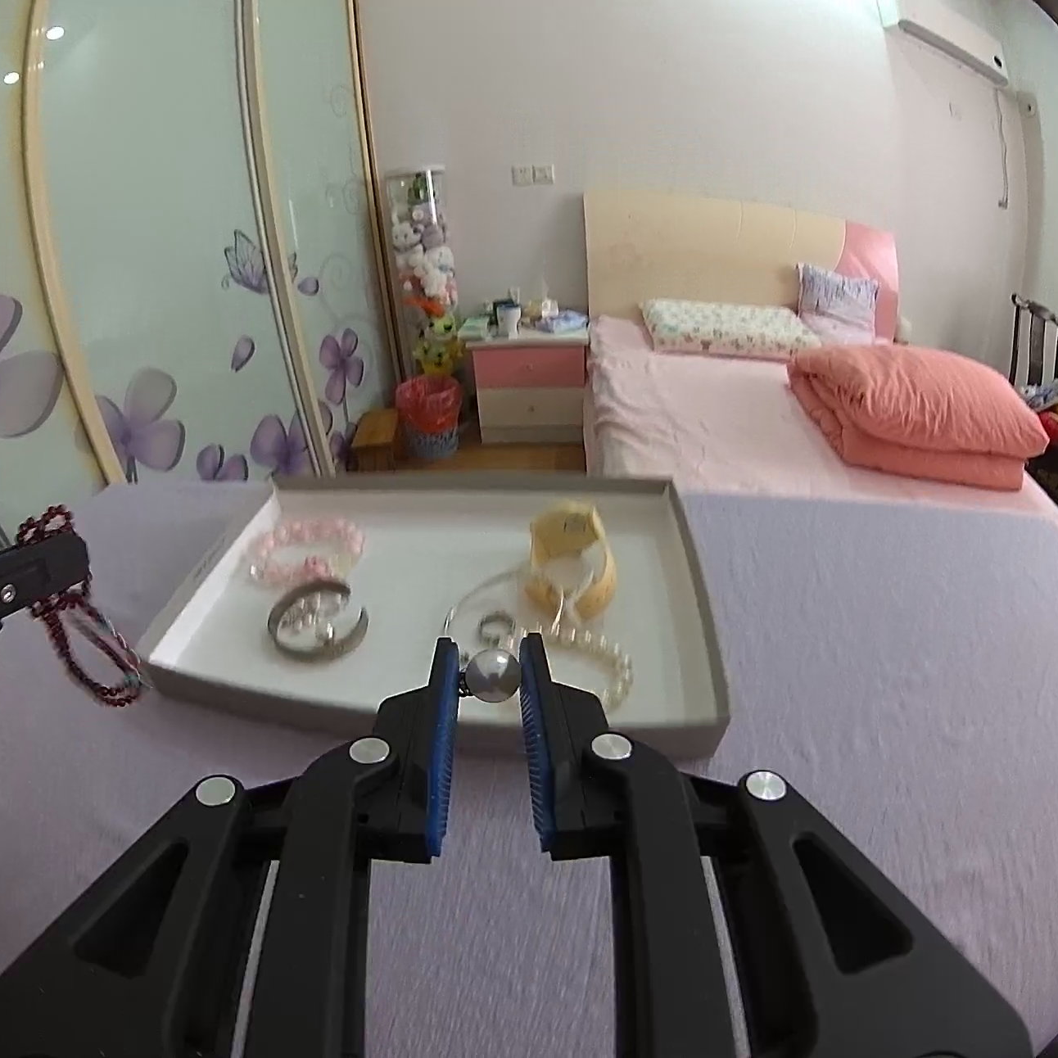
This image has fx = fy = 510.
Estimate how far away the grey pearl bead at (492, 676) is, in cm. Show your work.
Actual size ≈ 1.4 cm
Edge pixels: (492, 648), (492, 703)
Size in pixels = 703 - 648 = 55 px
Depth = focal length · actual size / size in pixels = 510 · 1.4 / 55 = 13.0 cm
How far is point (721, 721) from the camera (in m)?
0.187
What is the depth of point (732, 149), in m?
1.479
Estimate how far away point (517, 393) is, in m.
1.948
